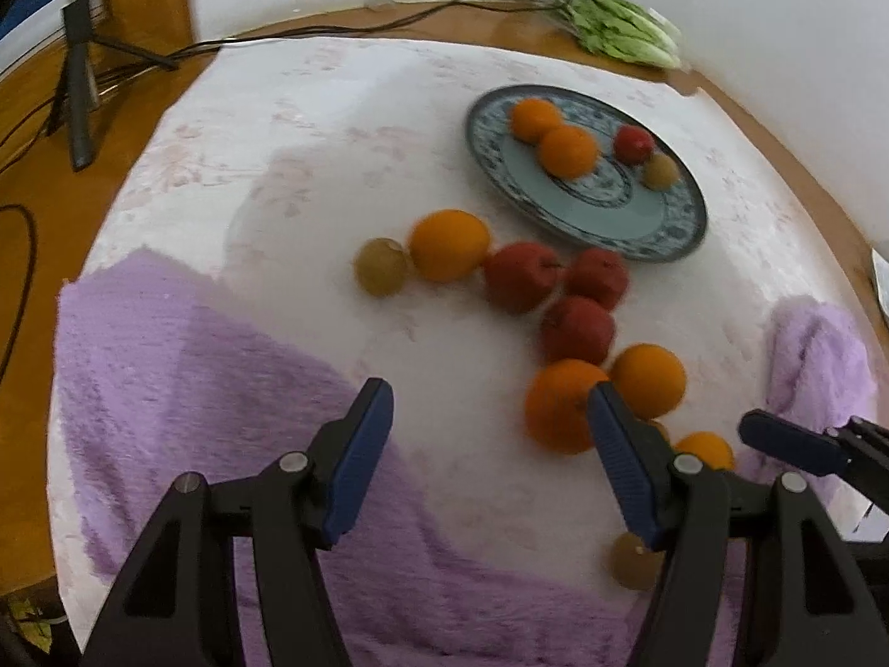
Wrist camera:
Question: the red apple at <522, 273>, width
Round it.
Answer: The red apple at <522, 273>: about 0.03 metres.

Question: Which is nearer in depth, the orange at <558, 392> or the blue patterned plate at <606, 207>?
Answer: The nearer one is the orange.

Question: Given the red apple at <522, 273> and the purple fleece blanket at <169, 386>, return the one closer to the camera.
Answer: The purple fleece blanket.

